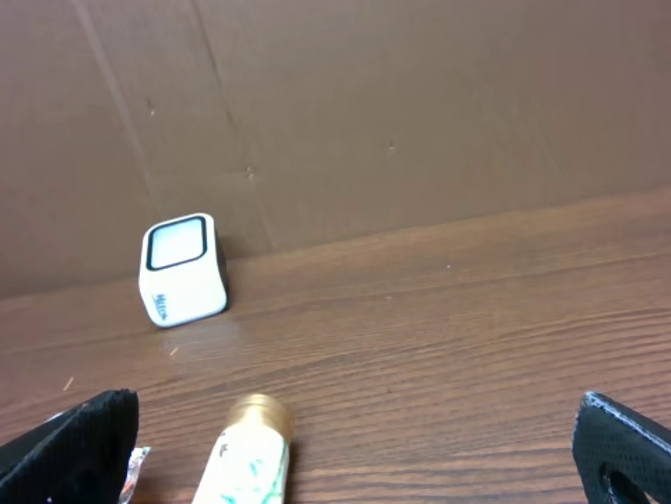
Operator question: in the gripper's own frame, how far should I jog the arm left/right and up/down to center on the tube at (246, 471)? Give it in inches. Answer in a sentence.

Aligning the claw with the tube at (246, 471) in the gripper frame takes 2.5 in left and 6.2 in down.

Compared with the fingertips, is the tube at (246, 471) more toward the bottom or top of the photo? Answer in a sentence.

The tube at (246, 471) is closer to the bottom edge than the fingertips.

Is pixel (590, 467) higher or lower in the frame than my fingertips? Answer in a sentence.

In the frame, pixel (590, 467) appears lower than the fingertips.

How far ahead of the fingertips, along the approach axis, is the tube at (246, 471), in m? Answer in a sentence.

To be level with the tube at (246, 471), the gripper must still advance 0.116 m.

